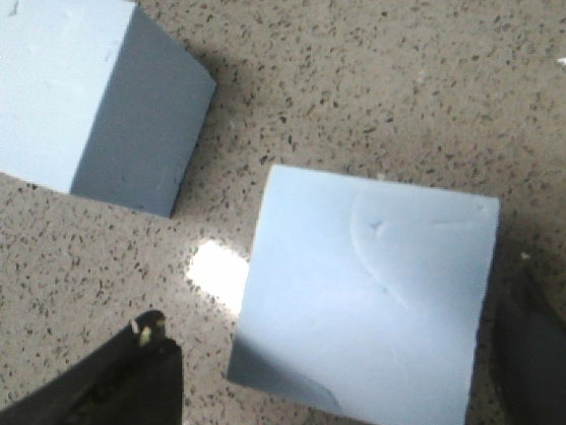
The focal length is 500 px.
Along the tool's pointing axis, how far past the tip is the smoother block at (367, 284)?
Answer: 1.0 cm
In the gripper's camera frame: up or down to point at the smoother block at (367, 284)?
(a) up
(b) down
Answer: (a) up
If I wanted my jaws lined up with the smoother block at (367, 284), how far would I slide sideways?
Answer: 0.8 cm to the right
